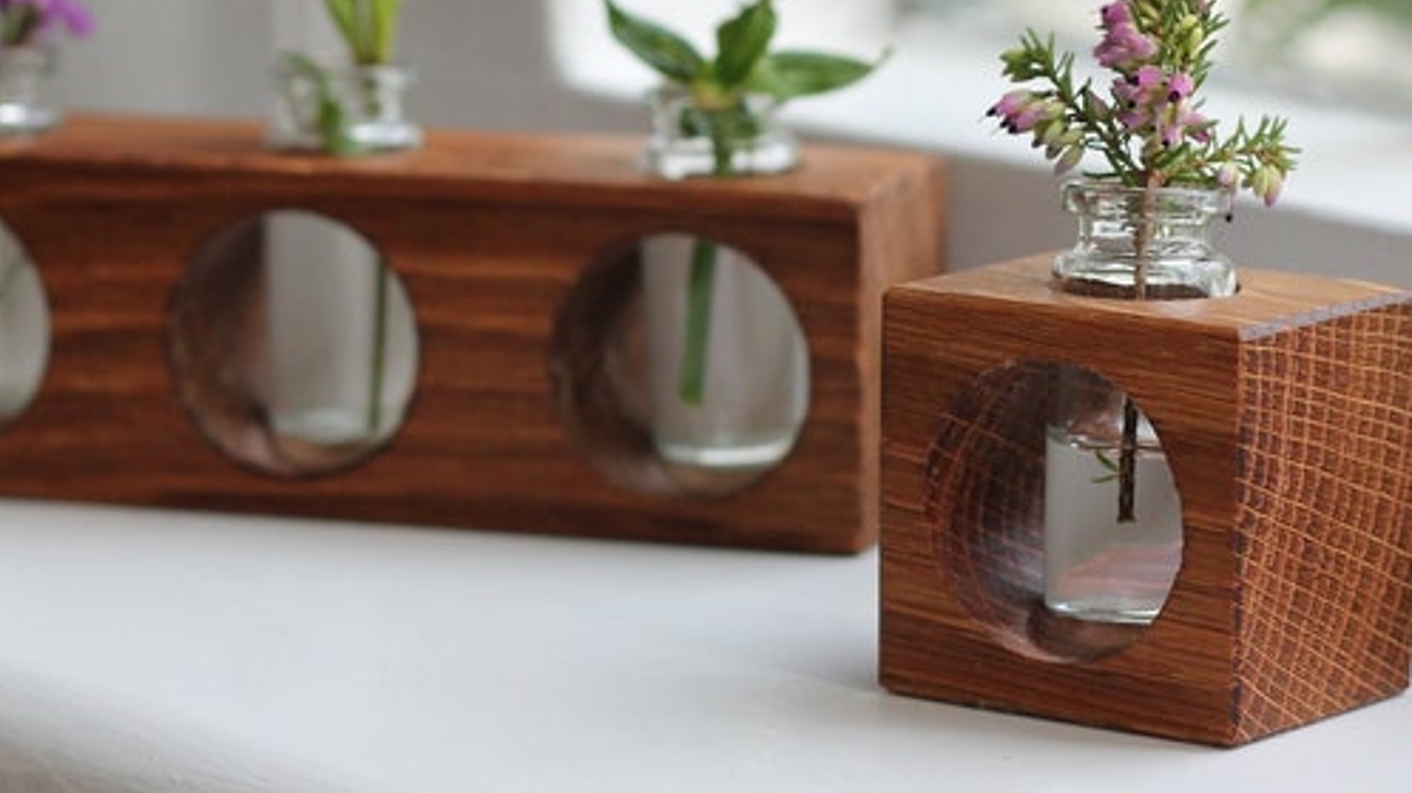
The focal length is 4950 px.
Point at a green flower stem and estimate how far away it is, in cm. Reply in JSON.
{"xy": [1126, 399], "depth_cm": 69.5}
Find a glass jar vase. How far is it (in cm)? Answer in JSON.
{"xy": [1103, 419], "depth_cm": 69.9}
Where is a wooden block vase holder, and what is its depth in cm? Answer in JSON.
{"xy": [453, 260], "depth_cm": 79.7}
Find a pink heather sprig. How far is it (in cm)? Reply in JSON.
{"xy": [1160, 18], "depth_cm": 68.7}
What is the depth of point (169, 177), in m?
0.809
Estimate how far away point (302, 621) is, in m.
0.746
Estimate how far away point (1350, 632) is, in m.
0.694
